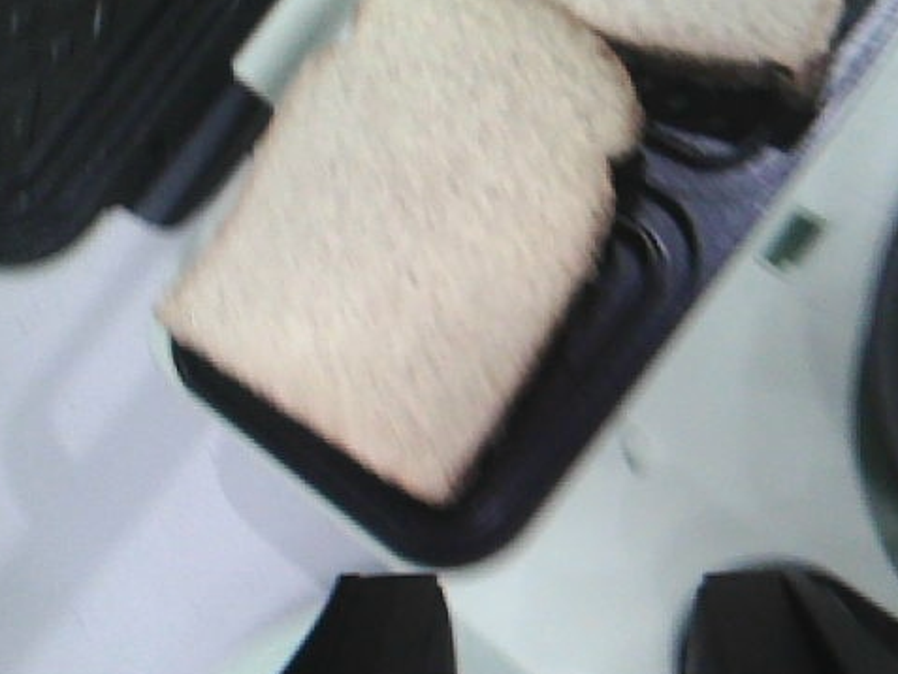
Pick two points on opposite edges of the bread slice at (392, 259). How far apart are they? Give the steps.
Physical size ≈ 13.2 cm
Endpoints: (296, 418), (549, 4)
Apparent size = √((549 − 296)² + (418 − 4)²) = 485 px
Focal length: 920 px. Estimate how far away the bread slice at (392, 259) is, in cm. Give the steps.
Depth = focal length × physical size / apparent size = 920 × 13.2 / 485 = 25.0 cm
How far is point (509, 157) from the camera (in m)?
0.25
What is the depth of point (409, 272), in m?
0.26
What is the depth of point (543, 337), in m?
0.25
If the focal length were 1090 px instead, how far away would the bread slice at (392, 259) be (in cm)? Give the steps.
Depth = focal length × physical size / apparent size = 1090 × 13.2 / 485 = 29.7 cm
